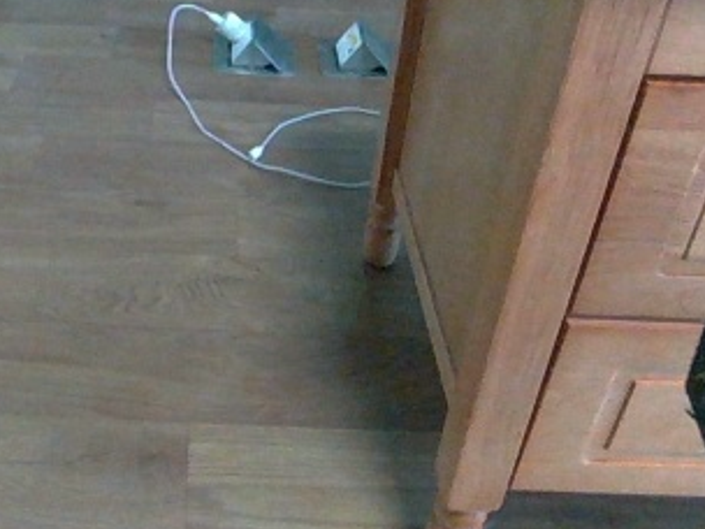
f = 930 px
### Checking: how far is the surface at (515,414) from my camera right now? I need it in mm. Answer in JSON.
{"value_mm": 593}

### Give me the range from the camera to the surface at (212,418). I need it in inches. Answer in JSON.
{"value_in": 31.7}

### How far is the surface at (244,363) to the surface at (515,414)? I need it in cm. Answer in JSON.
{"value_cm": 33.7}

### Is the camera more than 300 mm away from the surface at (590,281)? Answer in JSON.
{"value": true}

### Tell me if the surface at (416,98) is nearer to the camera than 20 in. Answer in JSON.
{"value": false}

